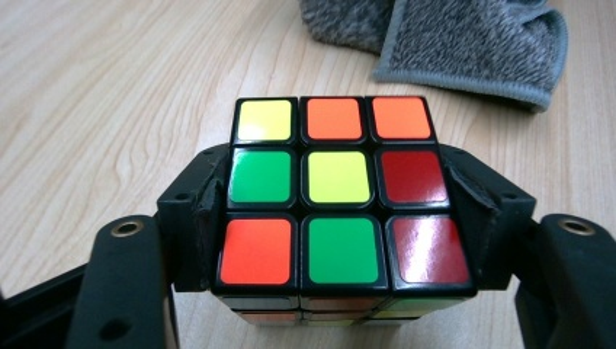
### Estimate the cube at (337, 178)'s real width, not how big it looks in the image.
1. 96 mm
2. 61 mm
2

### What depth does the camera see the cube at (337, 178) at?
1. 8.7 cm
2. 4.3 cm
1

